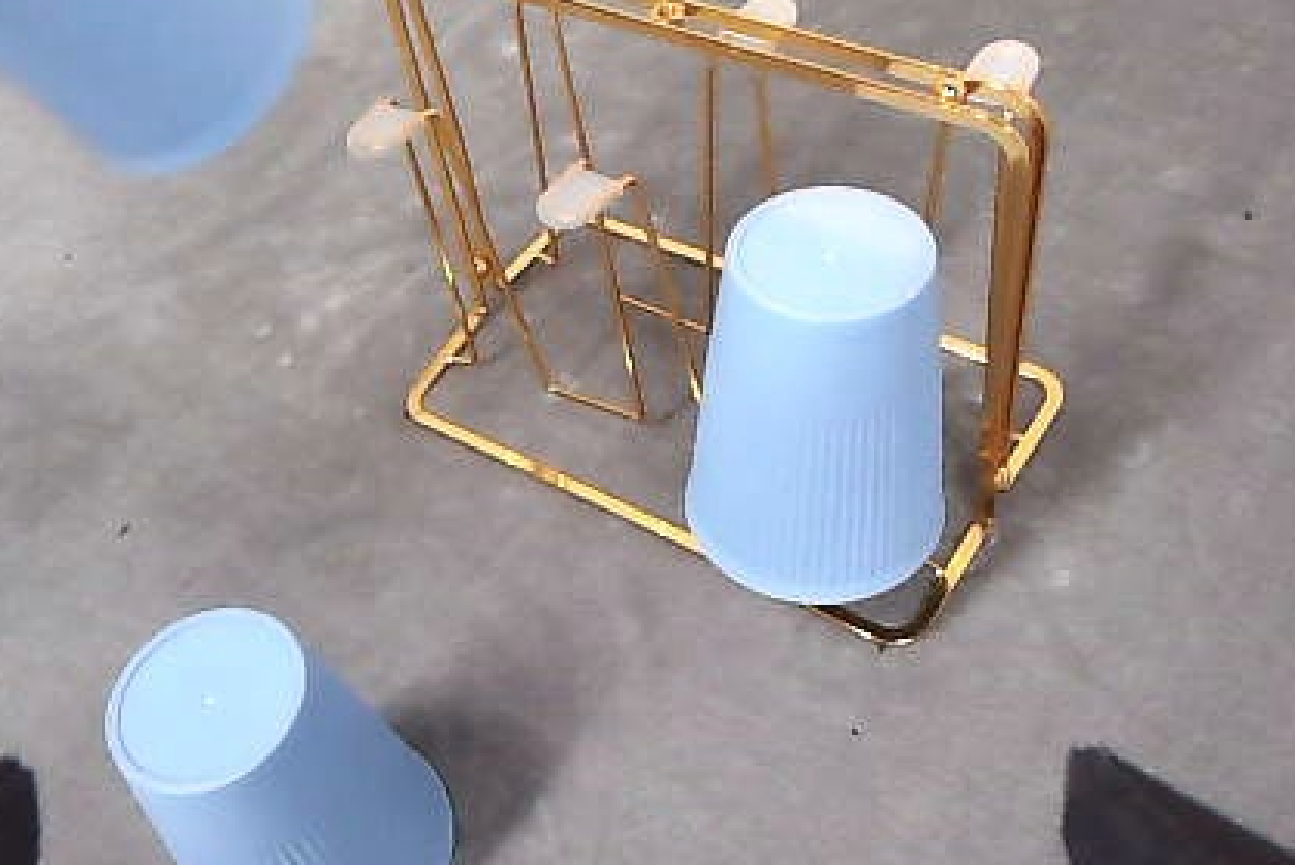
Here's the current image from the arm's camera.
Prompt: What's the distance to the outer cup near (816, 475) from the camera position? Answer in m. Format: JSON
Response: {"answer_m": 0.386}

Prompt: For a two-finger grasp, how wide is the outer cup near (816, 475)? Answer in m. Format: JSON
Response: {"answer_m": 0.064}

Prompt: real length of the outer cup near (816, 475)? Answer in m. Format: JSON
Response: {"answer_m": 0.122}

